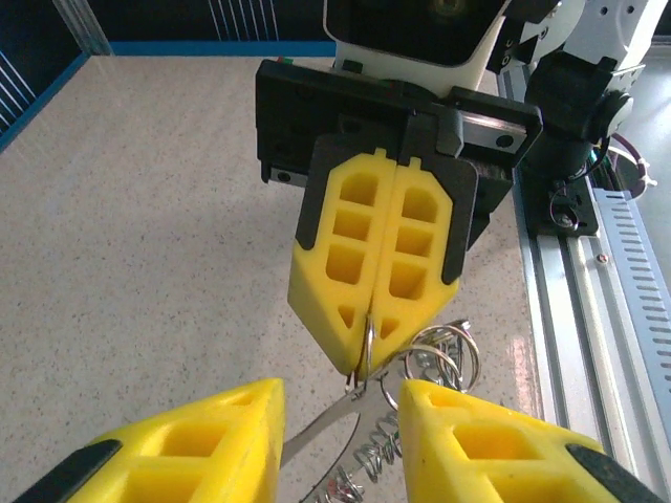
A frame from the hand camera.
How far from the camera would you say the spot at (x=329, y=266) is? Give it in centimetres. 12.2
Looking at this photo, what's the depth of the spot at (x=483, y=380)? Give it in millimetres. 347
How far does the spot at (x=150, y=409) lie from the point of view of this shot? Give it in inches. 14.0
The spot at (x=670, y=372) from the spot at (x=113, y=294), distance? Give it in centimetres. 52.5
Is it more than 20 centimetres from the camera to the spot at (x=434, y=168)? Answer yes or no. no
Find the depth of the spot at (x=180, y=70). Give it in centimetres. 68.4
